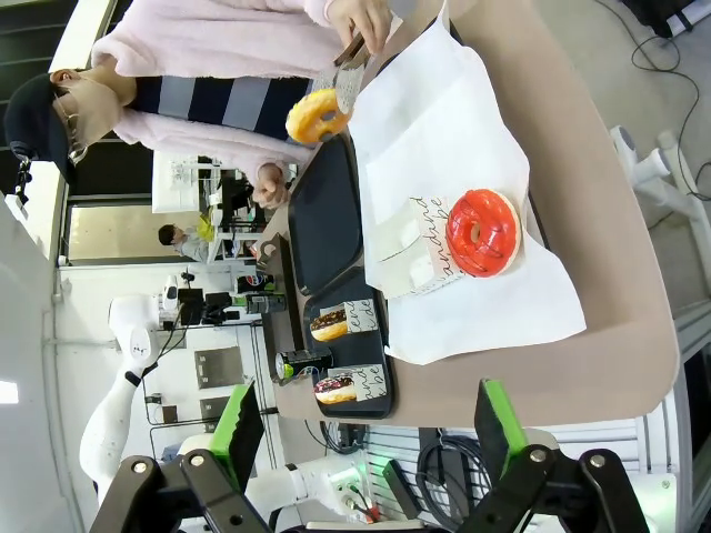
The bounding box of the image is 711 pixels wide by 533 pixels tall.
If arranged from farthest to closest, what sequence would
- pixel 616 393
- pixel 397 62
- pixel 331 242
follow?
pixel 331 242
pixel 397 62
pixel 616 393

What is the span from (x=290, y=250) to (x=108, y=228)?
3.38 meters

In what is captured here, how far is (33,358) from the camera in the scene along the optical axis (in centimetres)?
245.1

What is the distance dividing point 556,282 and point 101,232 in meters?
4.07

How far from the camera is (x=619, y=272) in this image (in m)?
0.29

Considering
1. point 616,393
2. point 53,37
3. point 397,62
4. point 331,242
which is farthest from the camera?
point 53,37

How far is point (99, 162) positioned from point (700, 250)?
4.63m

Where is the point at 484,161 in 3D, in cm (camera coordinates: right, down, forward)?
(13.7, -11.9, 38.5)

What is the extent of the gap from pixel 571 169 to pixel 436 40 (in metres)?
0.23

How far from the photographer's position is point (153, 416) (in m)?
3.10

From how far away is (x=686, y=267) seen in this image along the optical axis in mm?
865

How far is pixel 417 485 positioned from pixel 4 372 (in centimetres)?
284.6

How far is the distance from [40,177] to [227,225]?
2.14 metres

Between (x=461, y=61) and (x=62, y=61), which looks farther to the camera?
(x=62, y=61)

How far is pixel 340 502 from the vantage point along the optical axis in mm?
872

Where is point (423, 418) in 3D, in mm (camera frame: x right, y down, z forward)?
(107, 201, 556)

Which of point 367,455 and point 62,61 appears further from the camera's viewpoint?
point 62,61

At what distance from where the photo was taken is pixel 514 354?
16.09 inches

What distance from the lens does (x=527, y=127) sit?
37.5 centimetres

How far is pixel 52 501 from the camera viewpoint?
7.371ft

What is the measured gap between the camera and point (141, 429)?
3025 millimetres

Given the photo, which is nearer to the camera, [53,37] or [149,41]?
[149,41]

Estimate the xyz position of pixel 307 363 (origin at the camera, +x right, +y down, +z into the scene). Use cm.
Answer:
(-7.9, 15.7, 73.8)
